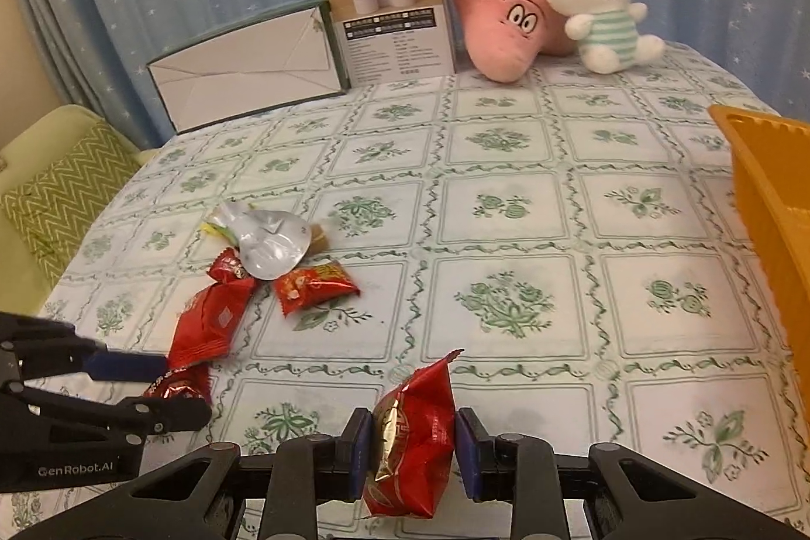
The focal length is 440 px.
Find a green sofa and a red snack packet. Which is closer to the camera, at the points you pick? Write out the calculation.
Green sofa: at (45, 196), depth ≈ 83.8 cm
Red snack packet: at (414, 451), depth ≈ 13.0 cm
Comparison: 13.0 < 83.8
Closer to the camera: red snack packet
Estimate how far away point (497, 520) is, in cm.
16.5
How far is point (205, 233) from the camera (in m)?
0.351
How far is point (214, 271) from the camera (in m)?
0.278
